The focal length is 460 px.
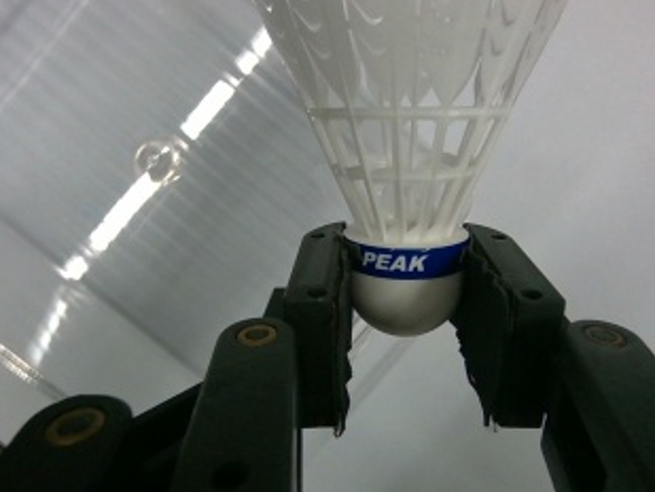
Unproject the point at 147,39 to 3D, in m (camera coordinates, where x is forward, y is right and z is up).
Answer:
(0.240, -0.091, 0.105)

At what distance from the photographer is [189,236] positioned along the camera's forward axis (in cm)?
24.6

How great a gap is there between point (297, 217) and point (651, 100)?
203 mm

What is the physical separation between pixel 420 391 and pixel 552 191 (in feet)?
0.427

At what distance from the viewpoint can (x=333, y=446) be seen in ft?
0.822

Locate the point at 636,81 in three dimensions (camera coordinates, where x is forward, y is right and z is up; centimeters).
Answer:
(23.8, 16.9, 9.0)

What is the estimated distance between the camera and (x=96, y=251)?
247mm

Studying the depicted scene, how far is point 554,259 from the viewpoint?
244 millimetres

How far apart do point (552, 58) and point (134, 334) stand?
0.266 metres

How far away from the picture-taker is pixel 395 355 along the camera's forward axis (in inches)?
9.74

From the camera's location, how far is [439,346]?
0.247 meters

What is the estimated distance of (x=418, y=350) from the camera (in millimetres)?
247

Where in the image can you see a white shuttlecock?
[410,153]

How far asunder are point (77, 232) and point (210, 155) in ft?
0.261

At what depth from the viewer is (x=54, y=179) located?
245 millimetres
